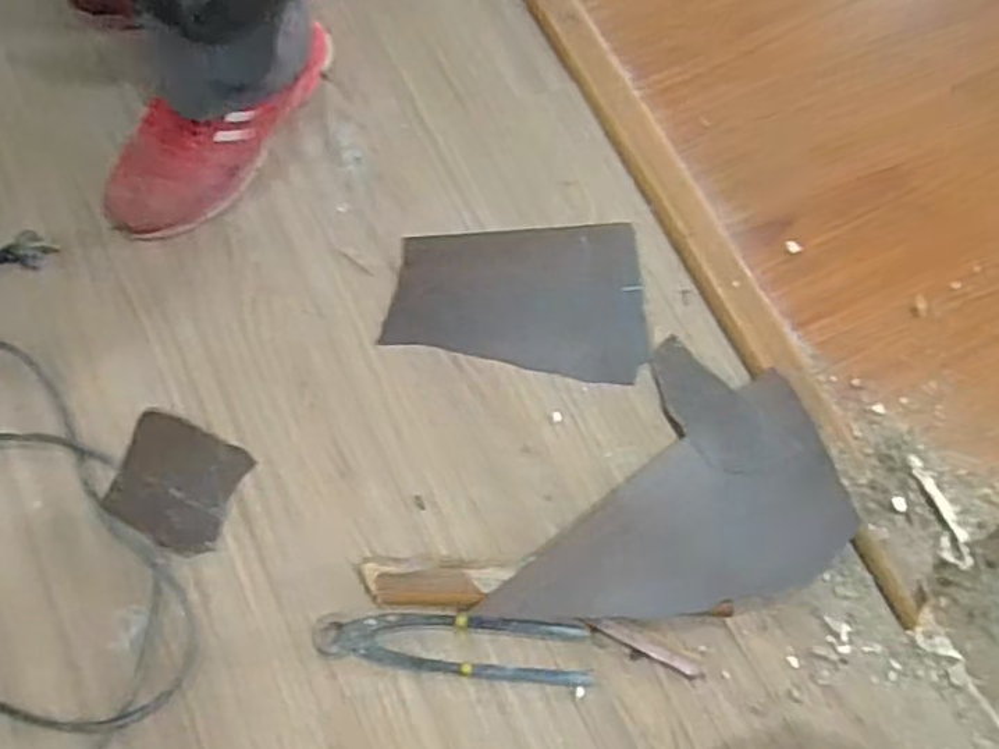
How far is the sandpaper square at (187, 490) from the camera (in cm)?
70.6
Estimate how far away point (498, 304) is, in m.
0.77
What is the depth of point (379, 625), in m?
0.66
